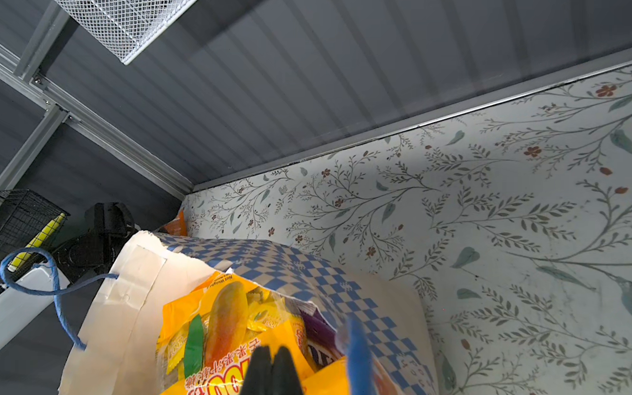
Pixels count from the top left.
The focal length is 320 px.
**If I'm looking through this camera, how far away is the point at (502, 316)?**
Around 35.4 centimetres.

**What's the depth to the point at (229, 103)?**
Around 62.0 centimetres.

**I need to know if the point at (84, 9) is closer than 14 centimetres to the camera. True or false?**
False.

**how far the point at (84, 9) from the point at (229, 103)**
Around 30.5 centimetres.

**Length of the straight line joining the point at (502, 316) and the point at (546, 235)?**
Around 9.1 centimetres.

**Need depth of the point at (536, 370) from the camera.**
Around 32.2 centimetres.

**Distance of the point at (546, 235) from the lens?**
Around 36.8 centimetres.

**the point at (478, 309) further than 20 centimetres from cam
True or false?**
True.

